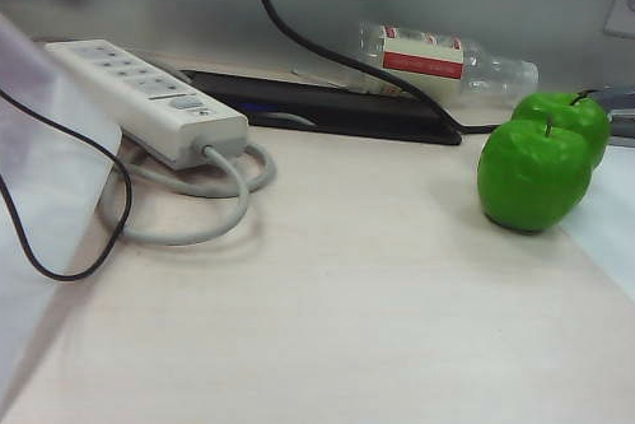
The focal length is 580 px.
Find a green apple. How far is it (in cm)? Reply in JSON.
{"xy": [535, 163], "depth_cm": 38.9}
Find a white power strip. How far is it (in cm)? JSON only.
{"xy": [159, 111], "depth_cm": 38.7}
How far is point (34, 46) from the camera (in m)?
0.379
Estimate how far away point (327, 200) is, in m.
0.420
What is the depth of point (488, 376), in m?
0.304
